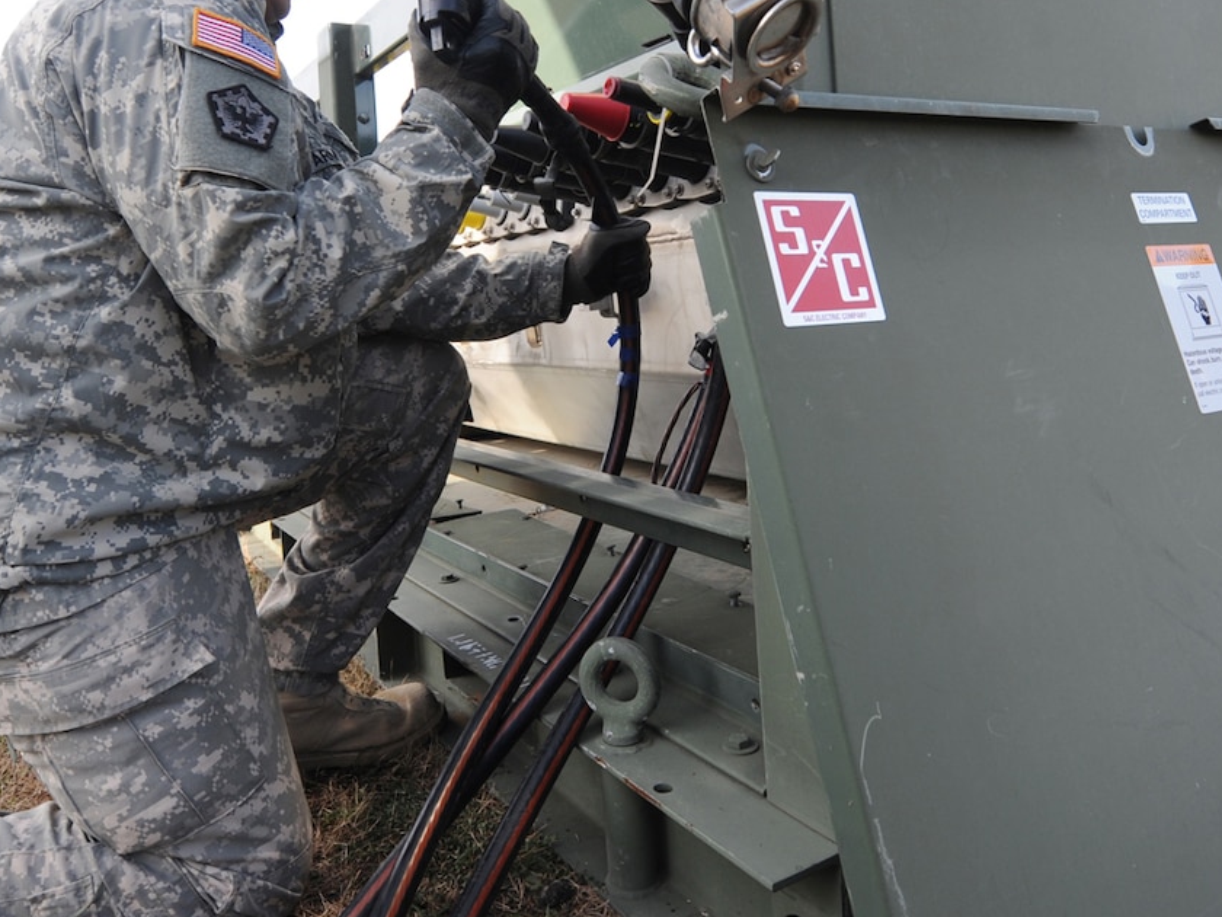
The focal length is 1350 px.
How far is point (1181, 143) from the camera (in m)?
1.471
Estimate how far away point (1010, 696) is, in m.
1.079
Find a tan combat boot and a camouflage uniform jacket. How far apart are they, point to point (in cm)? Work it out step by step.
Tan combat boot: pixel (357, 725), depth ≈ 171.1 cm
Camouflage uniform jacket: pixel (147, 288), depth ≈ 137.2 cm
Offset in the image plane ≈ 56.8 cm
Depth offset = 171.1 − 137.2 = 33.9 cm
Distance = √(offset in the image plane² + depth offset²) = √(56.8² + 33.9²) = 66.1 cm
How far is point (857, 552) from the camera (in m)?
1.050
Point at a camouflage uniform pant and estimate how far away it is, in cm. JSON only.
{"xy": [114, 783], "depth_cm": 131.8}
